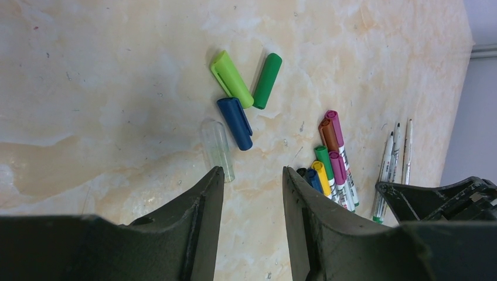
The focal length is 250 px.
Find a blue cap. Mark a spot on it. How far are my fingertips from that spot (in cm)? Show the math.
Where the fingertips would meet: at (252, 173), depth ≈ 14.9 cm
Blue cap: at (235, 115), depth ≈ 17.3 cm
Ahead = object depth - fingertip depth = 17.3 - 14.9 = 2.4 cm
Right of the fingertips ≈ -1.2 cm
Down from the fingertips ≈ -3.7 cm
Straight-line distance = √(ahead² + right² + down²) = √(2.4² + (-1.2)² + (-3.7)²) = 4.6 cm
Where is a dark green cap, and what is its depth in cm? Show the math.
Position in the image: (266, 81)
Edges: (256, 108), (276, 54)
Size in pixels = √((276 - 256)² + (108 - 54)²) = 58 px
True size ≈ 4.4 cm
Distance from the camera = focal length · true size / size in pixels = 250 · 4.4 / 58 = 19.0 cm
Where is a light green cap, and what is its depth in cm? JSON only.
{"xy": [231, 79], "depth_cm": 16.7}
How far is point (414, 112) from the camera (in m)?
0.44
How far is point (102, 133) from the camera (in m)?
0.13
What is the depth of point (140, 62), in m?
0.14
